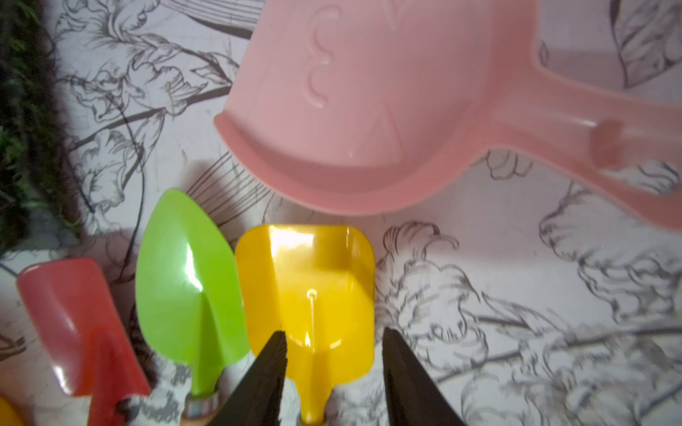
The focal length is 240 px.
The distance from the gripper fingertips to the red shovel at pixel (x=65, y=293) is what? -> 172 mm
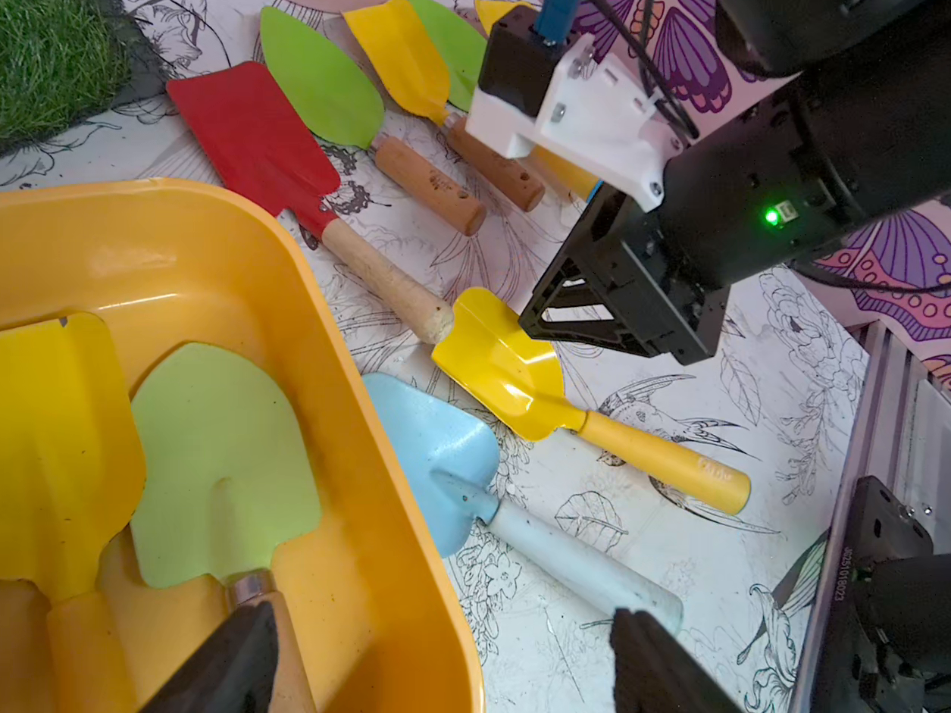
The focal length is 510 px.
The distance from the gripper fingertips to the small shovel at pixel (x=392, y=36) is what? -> 377 mm
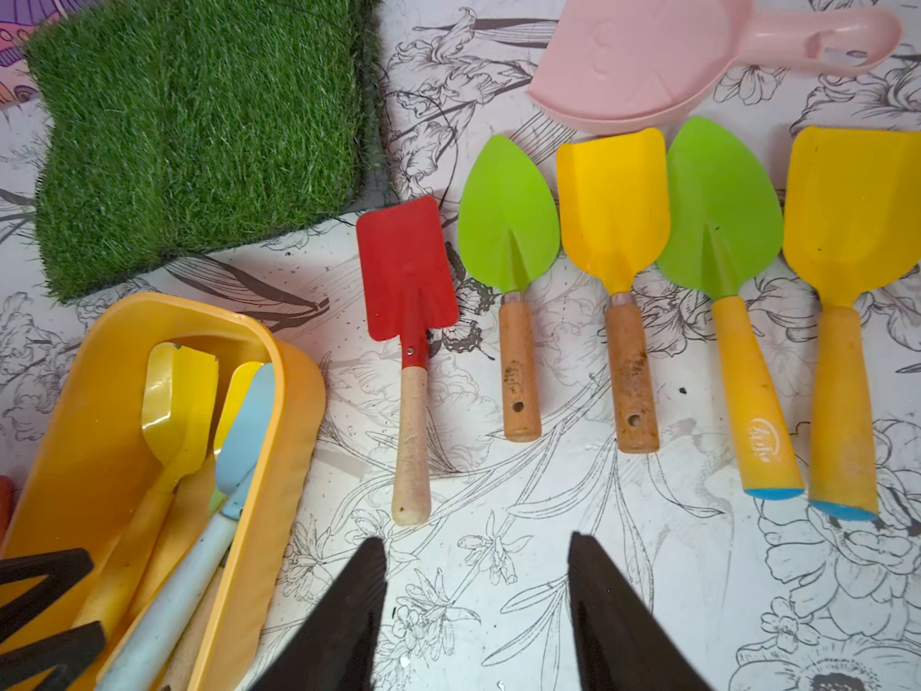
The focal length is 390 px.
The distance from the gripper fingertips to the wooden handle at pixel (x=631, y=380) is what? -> 151 mm
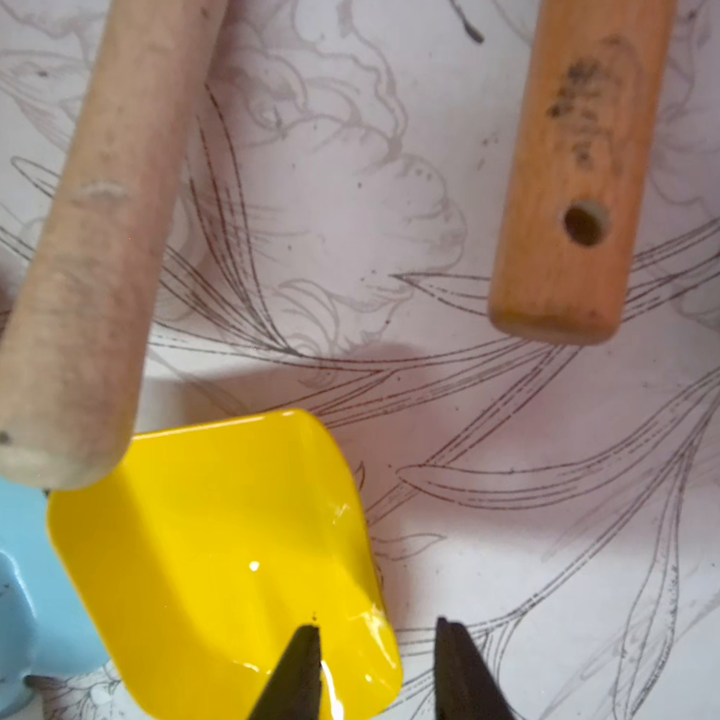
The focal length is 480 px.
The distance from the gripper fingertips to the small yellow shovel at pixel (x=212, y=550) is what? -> 51 mm
